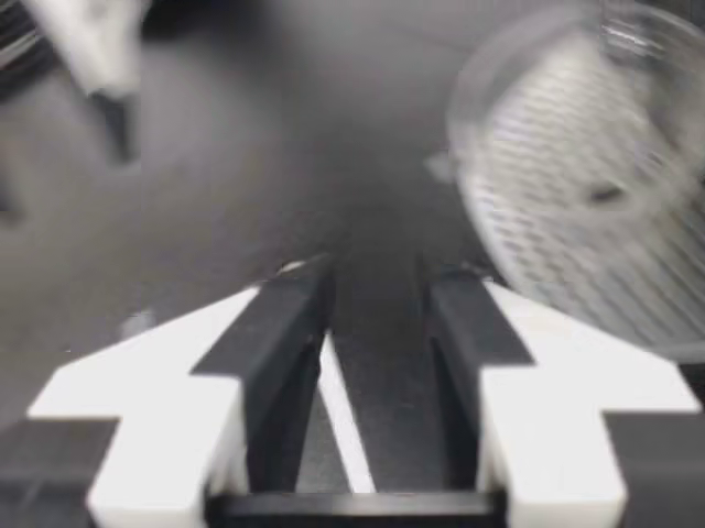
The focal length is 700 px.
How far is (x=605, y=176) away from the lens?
0.321 meters

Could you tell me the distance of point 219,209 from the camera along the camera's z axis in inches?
17.49

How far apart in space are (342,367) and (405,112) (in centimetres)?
16.5

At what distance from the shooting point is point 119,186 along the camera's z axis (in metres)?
0.493

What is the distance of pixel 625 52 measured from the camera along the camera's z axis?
14.30 inches

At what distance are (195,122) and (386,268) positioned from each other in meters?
0.203

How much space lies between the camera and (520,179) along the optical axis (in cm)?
33.7

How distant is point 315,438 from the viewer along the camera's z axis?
0.344 meters

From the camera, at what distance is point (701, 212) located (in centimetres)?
29.7

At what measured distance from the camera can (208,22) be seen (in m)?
0.548

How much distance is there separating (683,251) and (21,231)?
43.6cm

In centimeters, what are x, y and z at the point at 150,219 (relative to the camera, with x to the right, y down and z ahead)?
(-13.1, -3.6, 46.4)

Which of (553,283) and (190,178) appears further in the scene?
(190,178)

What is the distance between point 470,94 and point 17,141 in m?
0.376

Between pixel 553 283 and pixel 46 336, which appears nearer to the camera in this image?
pixel 553 283

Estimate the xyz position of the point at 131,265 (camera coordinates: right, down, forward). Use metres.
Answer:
(-0.139, -0.005, 0.448)

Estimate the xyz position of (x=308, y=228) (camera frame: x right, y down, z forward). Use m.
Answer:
(-0.024, -0.027, 0.411)

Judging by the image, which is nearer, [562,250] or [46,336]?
[562,250]

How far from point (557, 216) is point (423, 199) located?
89mm

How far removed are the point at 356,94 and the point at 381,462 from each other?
0.238 metres

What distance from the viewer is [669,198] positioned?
1.000 feet
